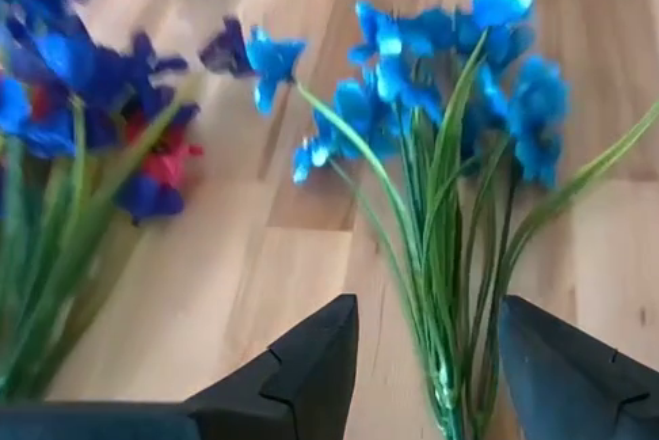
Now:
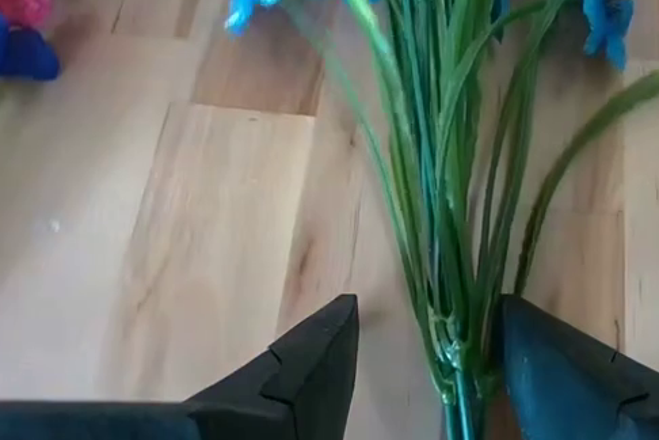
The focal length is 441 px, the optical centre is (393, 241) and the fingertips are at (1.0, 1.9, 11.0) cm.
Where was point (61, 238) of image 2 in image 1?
[183, 323]
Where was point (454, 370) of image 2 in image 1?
[452, 408]
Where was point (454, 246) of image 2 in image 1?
[445, 300]
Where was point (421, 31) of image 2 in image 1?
[415, 179]
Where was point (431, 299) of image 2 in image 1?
[431, 351]
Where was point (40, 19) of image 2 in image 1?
[174, 178]
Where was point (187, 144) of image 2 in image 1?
[265, 254]
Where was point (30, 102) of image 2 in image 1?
[165, 231]
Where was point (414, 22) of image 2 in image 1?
[410, 174]
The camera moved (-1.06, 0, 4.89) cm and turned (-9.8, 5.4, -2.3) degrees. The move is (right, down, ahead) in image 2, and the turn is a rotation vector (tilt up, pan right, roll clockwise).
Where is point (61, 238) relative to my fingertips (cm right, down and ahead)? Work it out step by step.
Match in image 1: (183, 323)
Lens distortion: small
With the camera's turn undone = (183, 323) rotated by (9.8, -5.4, 2.3) degrees = (132, 239)
Disparity in x = 132 − 61 = 71 px
Pixels from centre = 132 − 393 = -261 px
Depth = (focal length × move right − pixels from centre × move ahead) / disparity = (441 × (-1.06) − (-261) × 4.89) / 71 = (-467.46 − (-1276.29)) / 71 = 808.83 / 71 = 11.4 cm
Right of the camera = (x − centre x) × depth / focal length = (61 − 393) × 11.4 / 441 = -8.6 cm
Down from the camera = (y − centre y) × depth / focal length = (238 − 241) × 11.4 / 441 = -0.1 cm
From the fingertips = (right, down, depth) − fingertips = (-8.6, -0.1, 11.4) − (1.0, 1.9, 11.0) = (-9.6, -2.0, 0.4) cm
Between the fingers? no
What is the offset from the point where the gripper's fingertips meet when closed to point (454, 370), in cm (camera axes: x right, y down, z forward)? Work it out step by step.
Match in image 1: (452, 408)
Lens distortion: small
With the camera's turn undone = (452, 408) rotated by (9.8, -5.4, 2.3) degrees = (403, 327)
Disparity in x = 403 − 454 = -51 px
Pixels from centre = 403 − 393 = 10 px
Depth = (focal length × move right − pixels from centre × move ahead) / disparity = (441 × (-1.06) − 10 × 4.89) / (-51) = (-467.46 − 48.9) / (-51) = -516.36 / (-51) = 10.1 cm
Right of the camera = (x − centre x) × depth / focal length = (454 − 393) × 10.1 / 441 = 1.4 cm
Down from the camera = (y − centre y) × depth / focal length = (370 − 241) × 10.1 / 441 = 3.0 cm
From the fingertips = (right, down, depth) − fingertips = (1.4, 3.0, 10.1) − (1.0, 1.9, 11.0) = (0.4, 1.1, -0.9) cm
Between the fingers? yes
